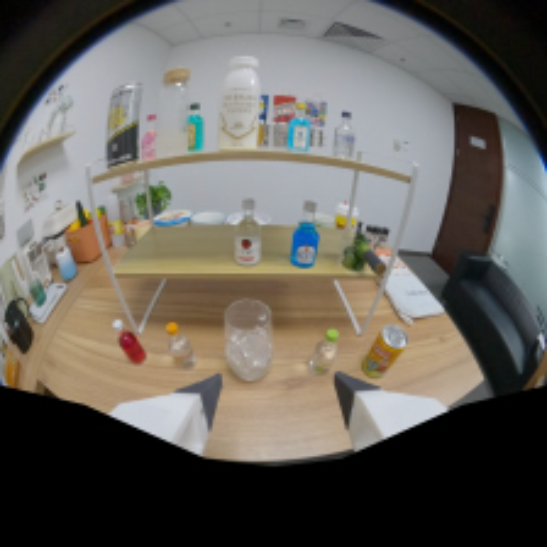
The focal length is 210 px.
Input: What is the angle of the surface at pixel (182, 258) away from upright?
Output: approximately 89 deg
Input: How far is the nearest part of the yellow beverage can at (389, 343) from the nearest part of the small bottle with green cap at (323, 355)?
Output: approximately 6 centimeters
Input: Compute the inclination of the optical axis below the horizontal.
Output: approximately 34 deg
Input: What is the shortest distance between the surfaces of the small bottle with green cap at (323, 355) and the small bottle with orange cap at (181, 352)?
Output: approximately 19 centimeters
